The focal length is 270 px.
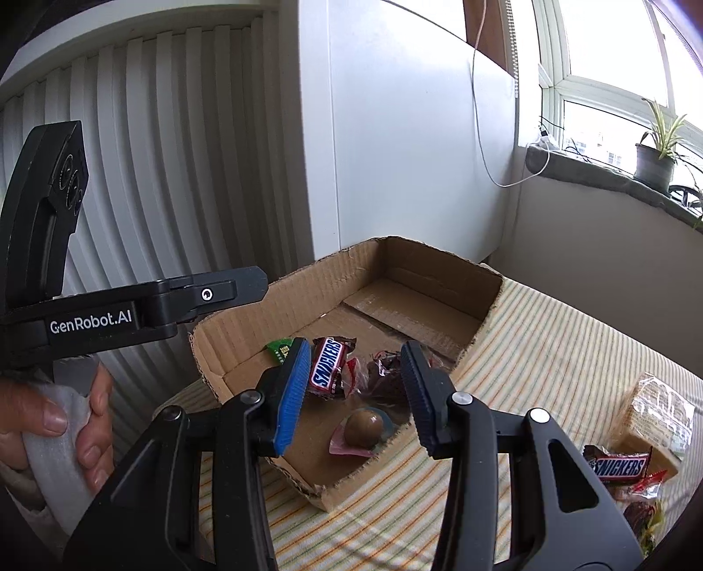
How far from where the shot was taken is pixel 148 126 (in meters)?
0.213

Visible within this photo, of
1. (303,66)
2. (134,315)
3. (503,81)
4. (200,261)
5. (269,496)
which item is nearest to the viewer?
(134,315)

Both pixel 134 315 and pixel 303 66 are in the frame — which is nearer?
pixel 134 315

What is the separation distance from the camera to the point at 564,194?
0.517 meters

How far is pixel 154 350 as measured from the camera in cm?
31.7

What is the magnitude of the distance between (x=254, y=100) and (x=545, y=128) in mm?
1086

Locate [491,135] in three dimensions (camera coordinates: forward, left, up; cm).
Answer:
(47.2, -30.0, 30.7)

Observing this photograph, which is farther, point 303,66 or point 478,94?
point 478,94

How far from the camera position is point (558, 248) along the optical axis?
58.2 centimetres

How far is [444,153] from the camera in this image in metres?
0.384

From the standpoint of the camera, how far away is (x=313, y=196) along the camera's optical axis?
9.86 inches

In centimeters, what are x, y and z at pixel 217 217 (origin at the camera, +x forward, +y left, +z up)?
(32.3, 18.0, 8.0)

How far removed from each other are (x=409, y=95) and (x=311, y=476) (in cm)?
40.6

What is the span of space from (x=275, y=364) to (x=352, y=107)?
26.6 centimetres

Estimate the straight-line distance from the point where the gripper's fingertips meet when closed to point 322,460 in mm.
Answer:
93

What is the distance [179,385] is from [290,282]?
314 mm

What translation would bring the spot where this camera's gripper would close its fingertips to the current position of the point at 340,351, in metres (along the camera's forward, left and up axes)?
(0.094, 0.012, -0.026)

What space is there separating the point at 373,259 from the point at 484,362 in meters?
0.179

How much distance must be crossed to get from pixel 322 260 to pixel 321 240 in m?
0.022

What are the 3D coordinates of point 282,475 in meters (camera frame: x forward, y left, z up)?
(0.100, 0.033, -0.094)

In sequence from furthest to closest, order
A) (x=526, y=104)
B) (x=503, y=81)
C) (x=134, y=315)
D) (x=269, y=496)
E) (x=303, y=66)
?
(x=526, y=104) > (x=503, y=81) > (x=303, y=66) > (x=269, y=496) > (x=134, y=315)

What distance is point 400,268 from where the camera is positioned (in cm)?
33.5

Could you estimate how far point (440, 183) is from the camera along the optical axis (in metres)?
0.405

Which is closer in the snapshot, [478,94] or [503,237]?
[478,94]

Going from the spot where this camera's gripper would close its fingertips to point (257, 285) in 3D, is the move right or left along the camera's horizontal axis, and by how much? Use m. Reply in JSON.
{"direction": "left", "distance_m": 0.053}

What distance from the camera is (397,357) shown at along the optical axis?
0.647 feet

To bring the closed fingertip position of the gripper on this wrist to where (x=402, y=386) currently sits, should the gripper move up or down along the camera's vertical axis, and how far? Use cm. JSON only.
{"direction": "down", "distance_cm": 4.5}
